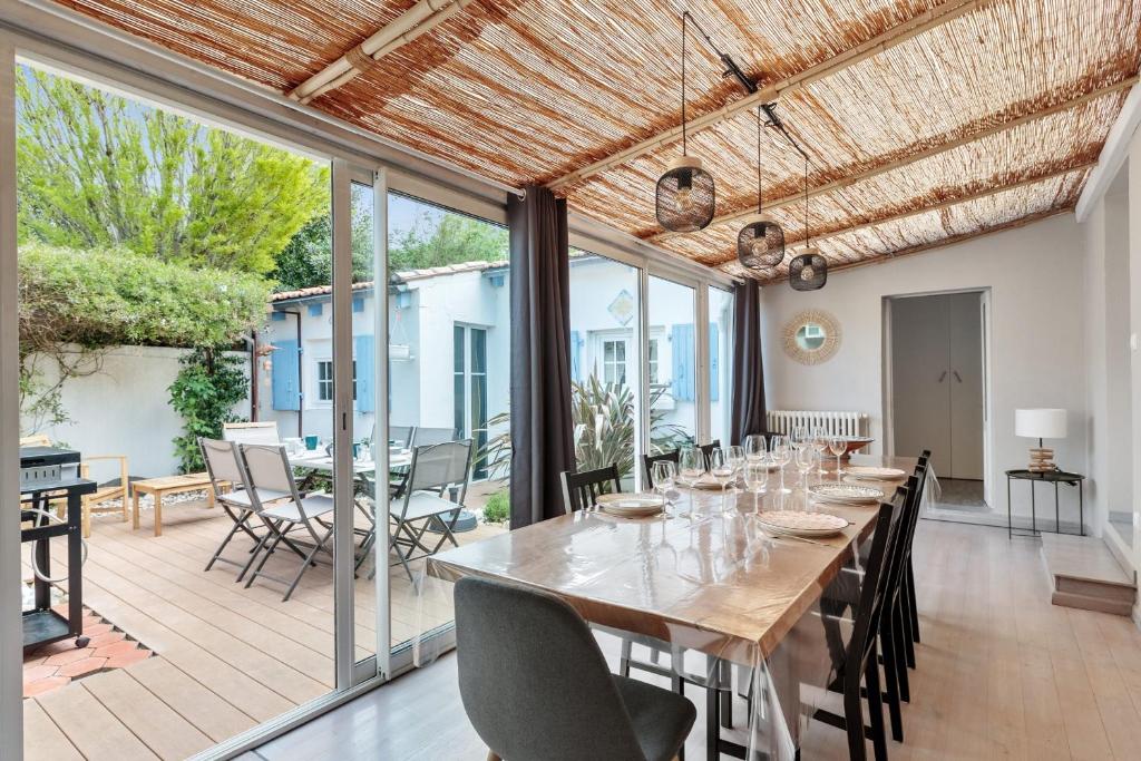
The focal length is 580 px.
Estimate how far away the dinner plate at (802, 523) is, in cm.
187.8
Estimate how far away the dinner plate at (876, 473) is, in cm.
295.7
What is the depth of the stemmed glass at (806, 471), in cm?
240.0
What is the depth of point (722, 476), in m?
2.688
